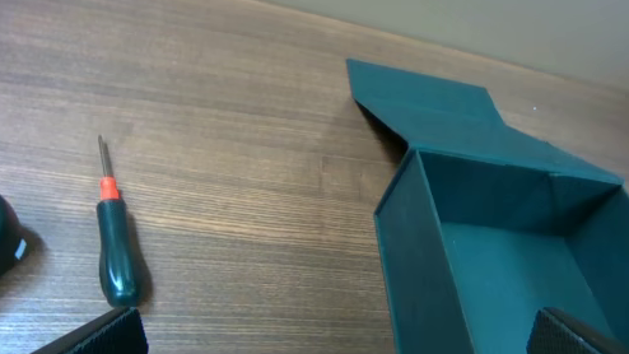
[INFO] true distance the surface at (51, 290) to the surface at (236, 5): 15.9in
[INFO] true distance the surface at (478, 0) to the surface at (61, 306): 22.9in
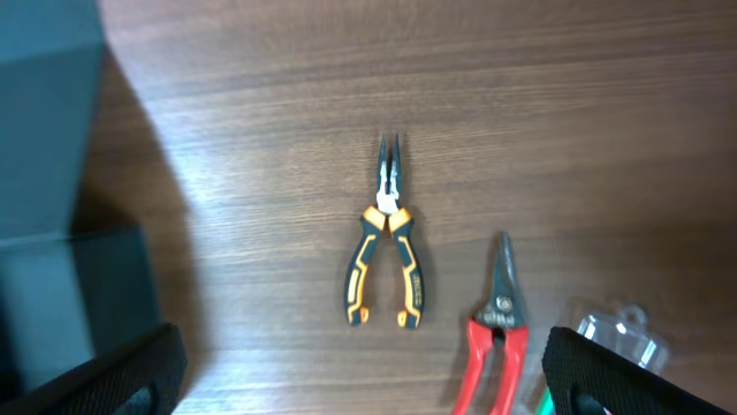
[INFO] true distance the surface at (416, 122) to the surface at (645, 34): 7.6in
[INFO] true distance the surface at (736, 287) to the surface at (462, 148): 10.0in
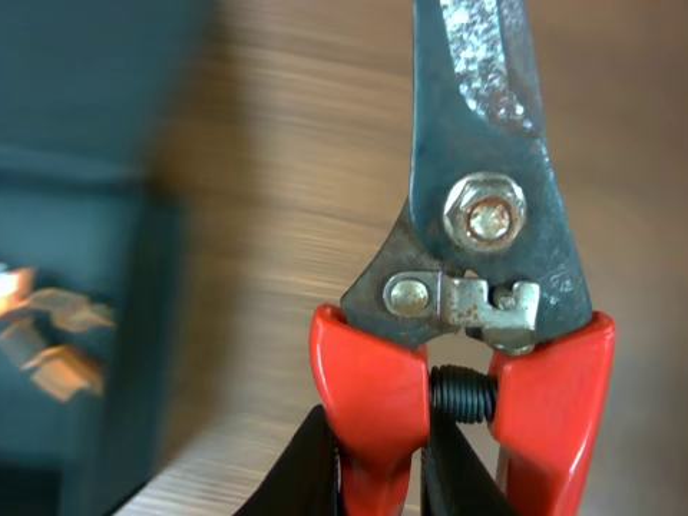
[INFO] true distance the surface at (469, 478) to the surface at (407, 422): 0.7in
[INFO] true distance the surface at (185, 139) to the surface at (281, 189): 2.8in
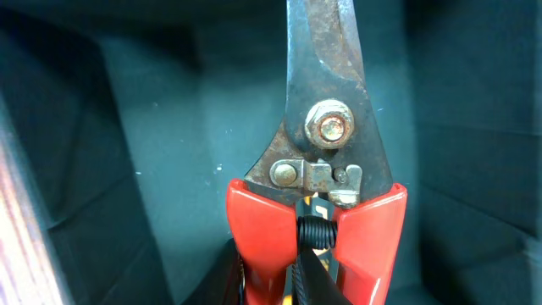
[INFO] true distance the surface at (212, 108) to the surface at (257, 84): 1.2in
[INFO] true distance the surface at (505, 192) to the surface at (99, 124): 7.5in
